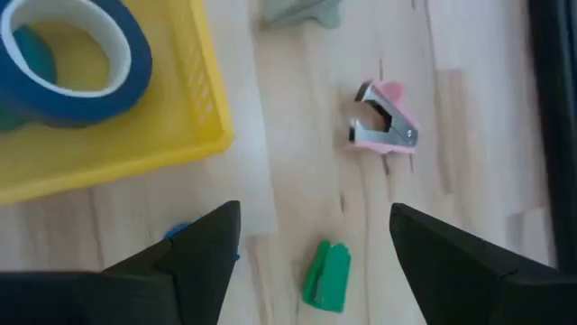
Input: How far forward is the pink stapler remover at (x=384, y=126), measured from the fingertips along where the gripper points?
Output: Looks like 9.0 centimetres.
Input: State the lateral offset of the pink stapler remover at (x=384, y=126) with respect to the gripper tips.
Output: From here, 5.1 centimetres to the right.
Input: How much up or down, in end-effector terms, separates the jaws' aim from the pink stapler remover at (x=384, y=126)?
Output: 1.2 centimetres up in the wrist view.
